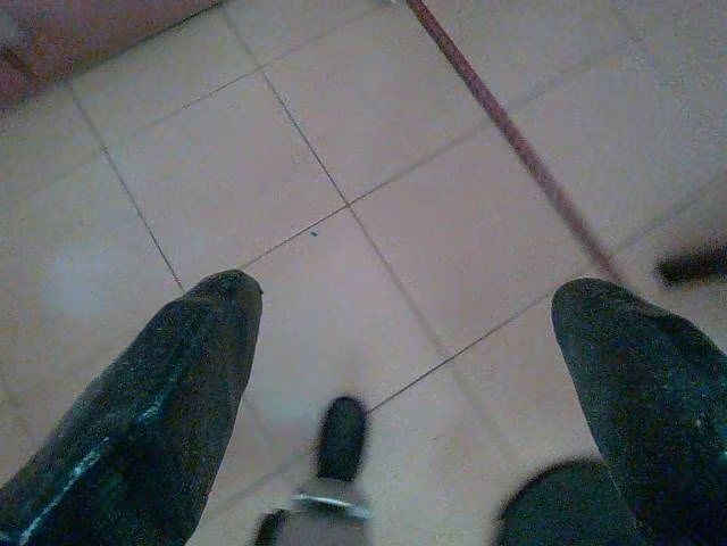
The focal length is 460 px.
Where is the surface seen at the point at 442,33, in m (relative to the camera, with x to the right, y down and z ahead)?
(0.137, -0.411, 0.805)

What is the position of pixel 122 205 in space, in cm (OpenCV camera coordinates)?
(-39.4, -10.2, 74.6)

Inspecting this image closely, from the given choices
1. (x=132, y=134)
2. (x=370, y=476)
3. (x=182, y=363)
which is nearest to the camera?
(x=182, y=363)

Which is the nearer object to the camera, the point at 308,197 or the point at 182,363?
the point at 182,363

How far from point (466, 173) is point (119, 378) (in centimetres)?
73.6

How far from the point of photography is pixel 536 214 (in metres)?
0.737

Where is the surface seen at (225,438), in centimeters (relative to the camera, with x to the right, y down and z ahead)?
(-2.5, 3.1, 8.3)

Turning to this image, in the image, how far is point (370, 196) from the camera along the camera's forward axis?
0.746 meters

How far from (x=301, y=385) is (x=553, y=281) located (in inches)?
16.49

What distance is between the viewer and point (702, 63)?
84.2 cm

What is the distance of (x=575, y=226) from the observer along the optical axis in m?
0.738

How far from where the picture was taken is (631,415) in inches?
2.88

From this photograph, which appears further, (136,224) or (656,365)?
(136,224)

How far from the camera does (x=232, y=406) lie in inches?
3.37

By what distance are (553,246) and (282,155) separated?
0.463 meters

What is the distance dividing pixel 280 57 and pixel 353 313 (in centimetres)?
46.4

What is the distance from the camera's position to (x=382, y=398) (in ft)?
2.226

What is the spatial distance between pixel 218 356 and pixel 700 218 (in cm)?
91.4

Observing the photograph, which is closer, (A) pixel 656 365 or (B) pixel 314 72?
(A) pixel 656 365

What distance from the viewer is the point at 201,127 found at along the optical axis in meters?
0.774

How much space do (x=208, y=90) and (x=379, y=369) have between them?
21.68 inches

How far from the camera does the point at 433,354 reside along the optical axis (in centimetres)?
69.3

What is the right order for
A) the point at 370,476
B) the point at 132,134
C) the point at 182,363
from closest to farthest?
the point at 182,363, the point at 370,476, the point at 132,134
